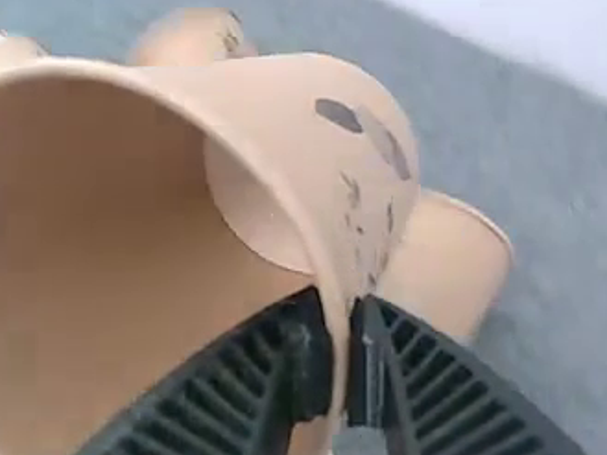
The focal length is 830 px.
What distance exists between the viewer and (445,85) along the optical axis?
535mm

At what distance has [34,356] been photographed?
166 mm

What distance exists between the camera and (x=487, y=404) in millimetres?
102

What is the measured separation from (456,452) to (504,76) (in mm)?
491

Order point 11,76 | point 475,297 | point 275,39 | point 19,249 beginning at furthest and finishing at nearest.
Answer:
point 275,39
point 475,297
point 19,249
point 11,76

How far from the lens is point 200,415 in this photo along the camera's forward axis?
10.3 cm

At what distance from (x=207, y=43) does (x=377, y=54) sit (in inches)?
6.04

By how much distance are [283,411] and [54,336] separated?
7.5cm

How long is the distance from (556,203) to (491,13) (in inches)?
5.40

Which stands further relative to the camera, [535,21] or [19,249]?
[535,21]

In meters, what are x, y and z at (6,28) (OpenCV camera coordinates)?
(-0.161, -0.110, 0.477)

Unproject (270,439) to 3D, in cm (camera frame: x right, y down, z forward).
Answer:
(-0.4, 2.6, 10.5)

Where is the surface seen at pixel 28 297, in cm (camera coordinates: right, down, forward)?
(-5.2, 1.3, 17.0)

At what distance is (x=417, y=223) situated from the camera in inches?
15.61

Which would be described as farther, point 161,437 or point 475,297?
point 475,297

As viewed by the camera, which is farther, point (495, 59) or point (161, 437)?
point (495, 59)

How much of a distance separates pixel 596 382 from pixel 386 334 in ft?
1.20

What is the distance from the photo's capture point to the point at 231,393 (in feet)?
0.36

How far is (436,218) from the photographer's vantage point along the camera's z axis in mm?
396

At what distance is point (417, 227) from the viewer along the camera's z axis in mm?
395

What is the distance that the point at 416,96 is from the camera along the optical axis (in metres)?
0.52

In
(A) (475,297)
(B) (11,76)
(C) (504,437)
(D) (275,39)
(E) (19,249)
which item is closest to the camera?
(C) (504,437)
